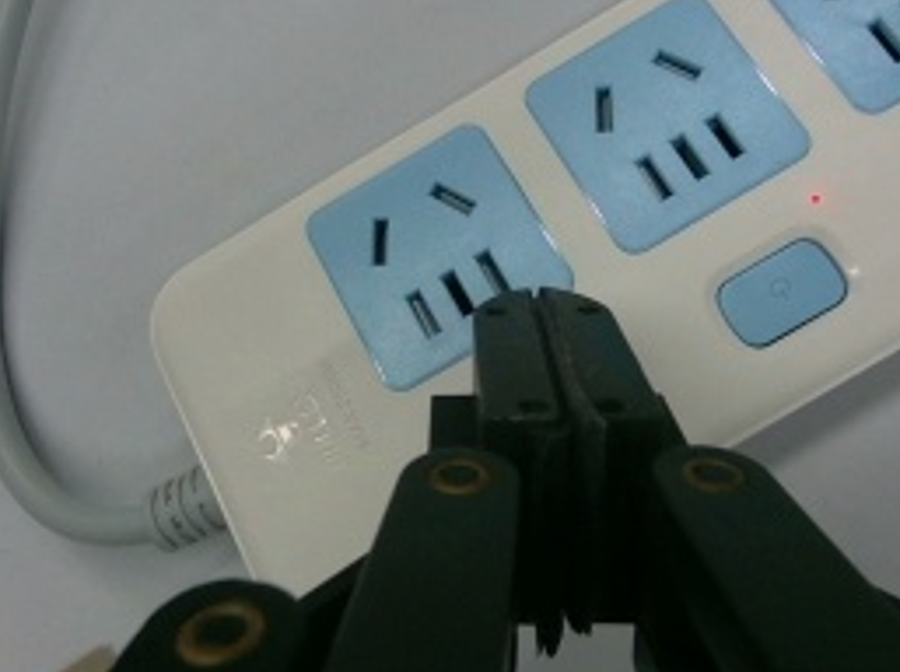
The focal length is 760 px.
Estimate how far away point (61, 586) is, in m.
0.152
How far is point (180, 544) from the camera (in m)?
0.133
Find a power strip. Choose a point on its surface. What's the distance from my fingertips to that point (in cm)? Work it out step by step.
Where the fingertips would meet: pixel (541, 352), depth: about 11.4 cm
Power strip: pixel (891, 99), depth: about 11.6 cm
Forward = object depth - fingertip depth = 11.6 - 11.4 = 0.2 cm
Right of the fingertips: about 5.4 cm
Down from the fingertips: about -3.8 cm
Distance = sqrt(forward^2 + right^2 + down^2) = sqrt(0.2^2 + 5.4^2 + (-3.8)^2) = 6.6 cm
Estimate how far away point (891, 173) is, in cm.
11.4
